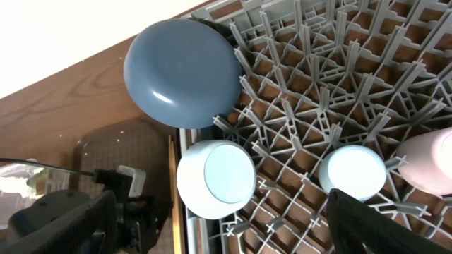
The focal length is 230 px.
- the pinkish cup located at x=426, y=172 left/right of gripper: right
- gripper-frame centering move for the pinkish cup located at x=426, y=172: 216mm right / 75mm down
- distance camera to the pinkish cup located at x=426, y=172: 243mm
